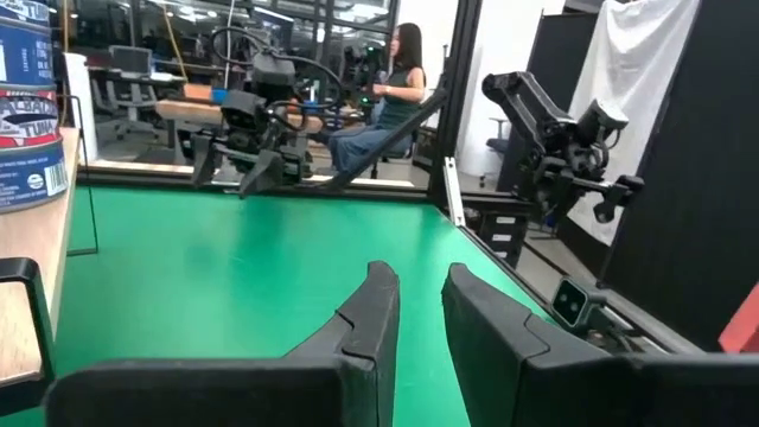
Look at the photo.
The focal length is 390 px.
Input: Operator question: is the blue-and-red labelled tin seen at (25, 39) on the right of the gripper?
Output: No.
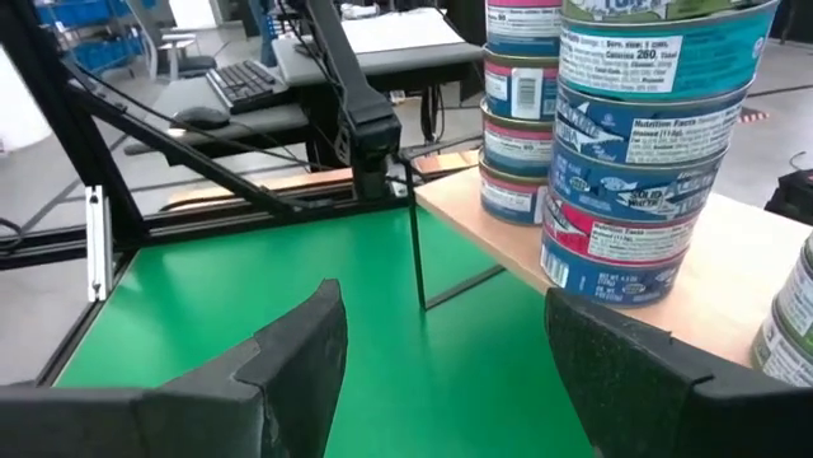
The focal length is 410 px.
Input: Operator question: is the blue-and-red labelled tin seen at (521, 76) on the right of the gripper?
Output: Yes.
